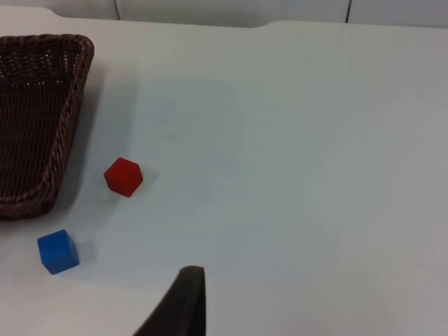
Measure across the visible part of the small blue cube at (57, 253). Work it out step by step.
Real span ~ 4.0 cm
Endpoints: (51, 233), (63, 270)
Apparent span = sqrt((63 - 51)**2 + (270 - 233)**2) = 39 px
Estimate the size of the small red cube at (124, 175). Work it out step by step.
Real span ~ 4.2 cm
Endpoints: (112, 190), (135, 163)
Apparent span = sqrt((135 - 112)**2 + (190 - 163)**2) = 35 px
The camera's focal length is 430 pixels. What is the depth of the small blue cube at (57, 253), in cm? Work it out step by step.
Distance = focal length * real span / apparent span = 430 * 4.0 / 39 = 44.1 cm
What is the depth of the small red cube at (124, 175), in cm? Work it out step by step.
Distance = focal length * real span / apparent span = 430 * 4.2 / 35 = 51.6 cm
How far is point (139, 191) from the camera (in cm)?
50.0
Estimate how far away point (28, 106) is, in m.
0.59
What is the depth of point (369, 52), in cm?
66.3
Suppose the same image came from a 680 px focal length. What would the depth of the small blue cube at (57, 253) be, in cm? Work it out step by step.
Distance = focal length * real span / apparent span = 680 * 4.0 / 39 = 69.7 cm
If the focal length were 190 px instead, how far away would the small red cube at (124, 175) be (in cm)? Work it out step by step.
Distance = focal length * real span / apparent span = 190 * 4.2 / 35 = 22.8 cm
